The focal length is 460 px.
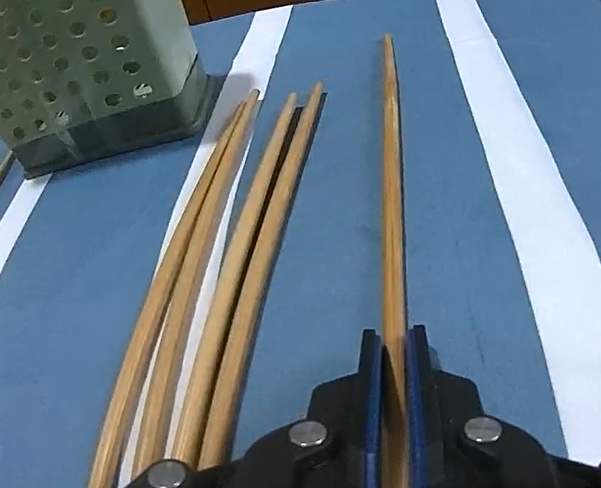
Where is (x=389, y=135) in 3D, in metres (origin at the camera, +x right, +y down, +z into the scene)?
(0.037, -0.046, 0.186)

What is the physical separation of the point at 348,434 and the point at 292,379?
55 mm

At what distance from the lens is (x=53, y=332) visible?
0.549ft

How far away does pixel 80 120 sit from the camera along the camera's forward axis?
0.22 m

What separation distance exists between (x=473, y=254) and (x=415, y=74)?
11.9 centimetres

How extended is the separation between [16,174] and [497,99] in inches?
11.49

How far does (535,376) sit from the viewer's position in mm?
113

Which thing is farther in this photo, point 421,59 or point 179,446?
point 421,59

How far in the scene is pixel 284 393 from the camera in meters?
0.13

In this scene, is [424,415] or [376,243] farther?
[376,243]

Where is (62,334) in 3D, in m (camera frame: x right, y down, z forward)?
(-0.098, 0.036, 0.165)

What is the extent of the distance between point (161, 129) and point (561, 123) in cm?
19.6

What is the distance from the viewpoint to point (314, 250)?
161 millimetres

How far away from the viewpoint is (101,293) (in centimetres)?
17.3

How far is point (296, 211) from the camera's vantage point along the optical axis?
17.5 centimetres

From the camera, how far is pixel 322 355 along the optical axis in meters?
0.14

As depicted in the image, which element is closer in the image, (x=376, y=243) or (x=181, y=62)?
(x=376, y=243)

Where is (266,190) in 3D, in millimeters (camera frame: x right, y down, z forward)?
(-14, -21, 182)

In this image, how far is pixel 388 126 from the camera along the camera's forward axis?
19.0 cm

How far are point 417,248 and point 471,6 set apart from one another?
0.21m

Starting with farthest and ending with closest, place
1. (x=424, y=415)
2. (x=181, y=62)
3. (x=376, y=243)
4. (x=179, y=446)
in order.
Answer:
(x=181, y=62) → (x=376, y=243) → (x=179, y=446) → (x=424, y=415)

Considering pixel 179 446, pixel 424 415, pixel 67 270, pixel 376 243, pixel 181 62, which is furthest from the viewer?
pixel 181 62

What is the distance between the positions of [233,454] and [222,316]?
0.05m
